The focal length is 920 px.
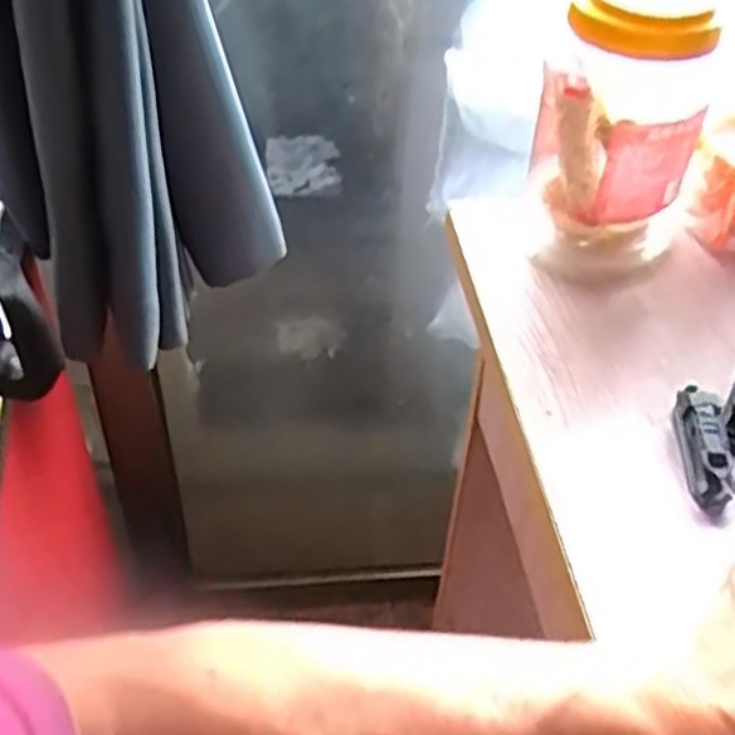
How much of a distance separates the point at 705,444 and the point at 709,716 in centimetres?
18.3

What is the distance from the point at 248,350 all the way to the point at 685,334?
869 mm

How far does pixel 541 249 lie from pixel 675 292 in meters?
0.091

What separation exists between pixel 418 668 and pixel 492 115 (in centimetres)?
83.2

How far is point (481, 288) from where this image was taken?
574mm

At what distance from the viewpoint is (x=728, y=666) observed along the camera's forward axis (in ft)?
1.106

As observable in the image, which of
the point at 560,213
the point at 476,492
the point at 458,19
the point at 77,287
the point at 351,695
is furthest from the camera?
the point at 458,19

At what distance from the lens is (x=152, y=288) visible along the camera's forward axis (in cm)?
64.2

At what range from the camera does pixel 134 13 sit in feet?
1.650

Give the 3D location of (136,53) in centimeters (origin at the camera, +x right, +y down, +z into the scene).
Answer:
(-12.8, -17.4, 51.5)

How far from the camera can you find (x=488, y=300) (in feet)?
1.871

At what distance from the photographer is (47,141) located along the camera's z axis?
1.912ft

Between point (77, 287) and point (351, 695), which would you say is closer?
point (351, 695)

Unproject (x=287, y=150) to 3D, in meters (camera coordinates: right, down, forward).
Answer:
(-0.101, -0.273, 1.174)

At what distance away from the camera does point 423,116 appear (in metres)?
1.023

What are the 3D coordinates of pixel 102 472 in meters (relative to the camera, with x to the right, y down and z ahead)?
(-0.399, 0.158, 1.372)

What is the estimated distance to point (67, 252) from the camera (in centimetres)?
63.8

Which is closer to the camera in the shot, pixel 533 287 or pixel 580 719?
pixel 580 719

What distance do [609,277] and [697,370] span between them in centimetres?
8.9

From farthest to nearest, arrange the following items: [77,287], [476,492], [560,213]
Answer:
[476,492] > [77,287] > [560,213]

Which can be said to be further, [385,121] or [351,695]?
[385,121]

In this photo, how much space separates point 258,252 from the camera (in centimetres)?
71.8

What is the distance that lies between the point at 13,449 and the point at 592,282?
49.4 cm
